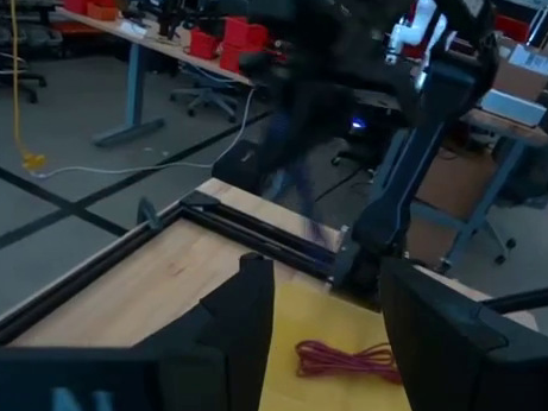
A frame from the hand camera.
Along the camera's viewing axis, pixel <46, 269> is 169 centimetres out.
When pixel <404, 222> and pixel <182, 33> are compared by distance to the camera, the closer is pixel <404, 222>.
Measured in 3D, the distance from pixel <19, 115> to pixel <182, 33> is 130 centimetres.
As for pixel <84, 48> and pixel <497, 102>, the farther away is pixel <84, 48>.
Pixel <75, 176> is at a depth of 233 centimetres.
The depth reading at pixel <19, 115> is 278 centimetres.
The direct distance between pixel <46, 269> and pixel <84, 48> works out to 325 centimetres.
